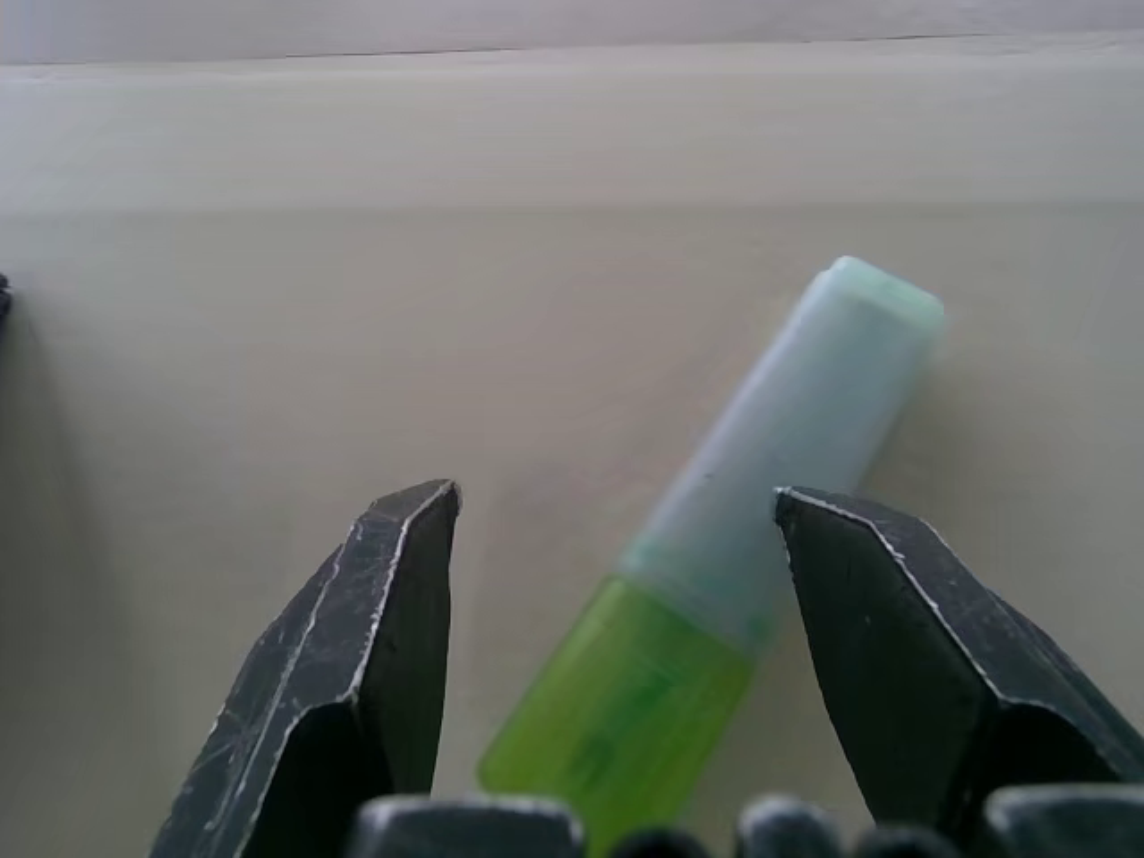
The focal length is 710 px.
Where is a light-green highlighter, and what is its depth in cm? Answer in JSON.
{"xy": [614, 731], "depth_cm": 9.6}
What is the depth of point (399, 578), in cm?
7.2
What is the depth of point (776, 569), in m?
0.105
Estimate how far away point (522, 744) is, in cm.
9.8
